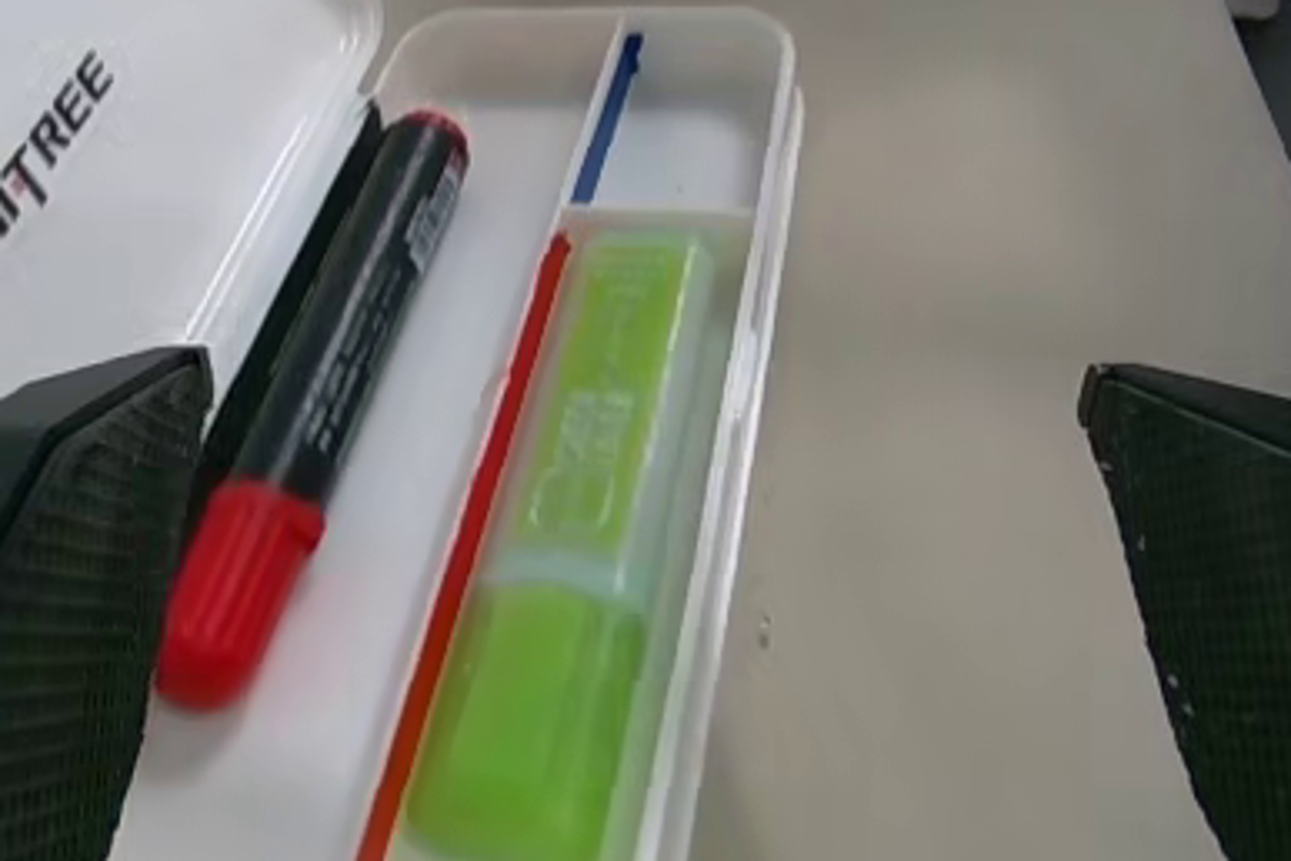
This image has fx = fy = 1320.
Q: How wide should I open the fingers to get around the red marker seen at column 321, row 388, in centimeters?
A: About 1.6 centimeters
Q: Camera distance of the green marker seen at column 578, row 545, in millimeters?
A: About 197 millimeters
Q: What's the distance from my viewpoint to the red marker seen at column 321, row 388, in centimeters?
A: About 22.6 centimeters
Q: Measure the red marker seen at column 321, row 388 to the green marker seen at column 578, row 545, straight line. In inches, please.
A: About 2.2 inches
